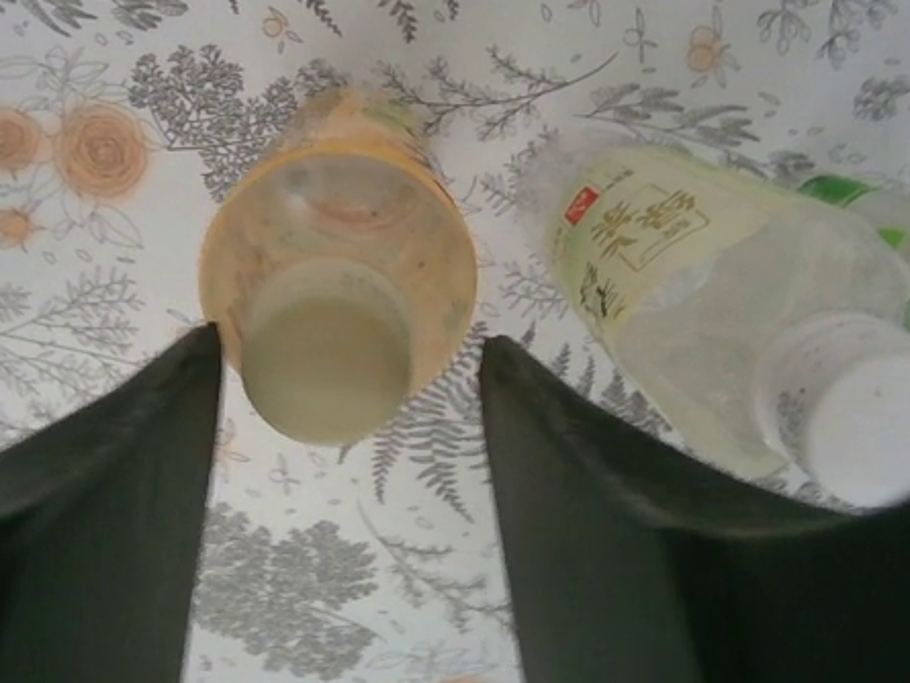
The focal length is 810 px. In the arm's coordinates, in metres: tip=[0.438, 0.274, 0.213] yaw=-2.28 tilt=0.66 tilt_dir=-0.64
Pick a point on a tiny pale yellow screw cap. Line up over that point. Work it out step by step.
Tiny pale yellow screw cap: pixel (332, 352)
Going straight down, the gripper lands at: (350, 345)
Gap right in the image ≈ -0.002 m
Gap up in the image ≈ 0.002 m
Image right, in the arm's axes = (cos(yaw), sin(yaw)) = (cos(-2.28), sin(-2.28)) = (-0.651, -0.759)
Image up, in the arm's axes = (-sin(yaw), cos(yaw)) = (0.759, -0.651)
Move = gap right × image right + gap up × image up = -0.002 × (-0.651, -0.759) + 0.002 × (0.759, -0.651) = (0.003, 0.000) m
New position = tip + move = (0.438, 0.274) + (0.003, 0.000) = (0.441, 0.274) m
Length of the move = √(0.003² + 0.000²) = 0.003 m
Already lined up (within 0.02 m)? 0.003 < 0.02, so yes
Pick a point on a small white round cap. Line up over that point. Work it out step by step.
Small white round cap: pixel (878, 418)
Going straight down, the gripper lands at: (350, 345)
Gap right in the image ≈ 0.088 m
Gap up in the image ≈ -0.006 m
Image right, in the arm's axes = (cos(yaw), sin(yaw)) = (cos(-2.28), sin(-2.28)) = (-0.651, -0.759)
Image up, in the arm's axes = (-sin(yaw), cos(yaw)) = (0.759, -0.651)
Move = gap right × image right + gap up × image up = 0.088 × (-0.651, -0.759) + (-0.006) × (0.759, -0.651) = (-0.062, -0.063) m
New position = tip + move = (0.438, 0.274) + (-0.062, -0.063) = (0.376, 0.211) m
Length of the move = √((-0.062)² + (-0.063)²) = 0.088 m
Already lined up (within 0.02 m)? 0.088 ≥ 0.02, so no
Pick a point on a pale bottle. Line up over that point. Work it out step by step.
Pale bottle: pixel (663, 268)
Going straight down, the gripper lands at: (350, 345)
Gap right in the image ≈ 0.069 m
Gap up in the image ≈ 0.006 m
Image right, in the arm's axes = (cos(yaw), sin(yaw)) = (cos(-2.28), sin(-2.28)) = (-0.651, -0.759)
Image up, in the arm's axes = (-sin(yaw), cos(yaw)) = (0.759, -0.651)
Move = gap right × image right + gap up × image up = 0.069 × (-0.651, -0.759) + 0.006 × (0.759, -0.651) = (-0.040, -0.056) m
New position = tip + move = (0.438, 0.274) + (-0.040, -0.056) = (0.398, 0.218) m
Length of the move = √((-0.040)² + (-0.056)²) = 0.069 m
Already lined up (within 0.02 m)? 0.069 ≥ 0.02, so no
